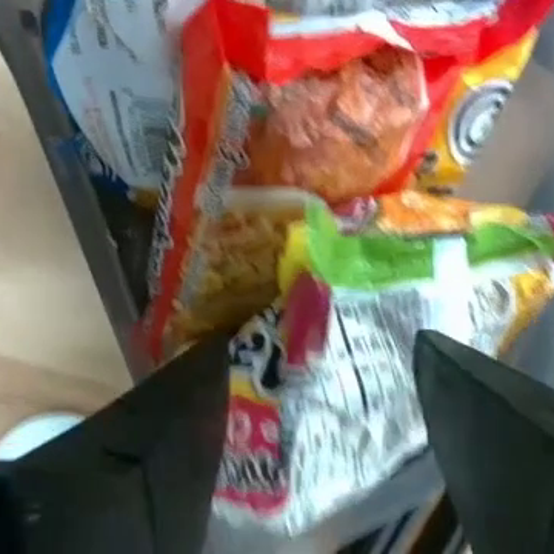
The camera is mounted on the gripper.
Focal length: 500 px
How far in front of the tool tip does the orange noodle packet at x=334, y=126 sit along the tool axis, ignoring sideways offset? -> 1.4 cm
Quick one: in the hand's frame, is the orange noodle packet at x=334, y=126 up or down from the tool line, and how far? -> Up 4.8 cm
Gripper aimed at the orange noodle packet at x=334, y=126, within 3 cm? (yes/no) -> No
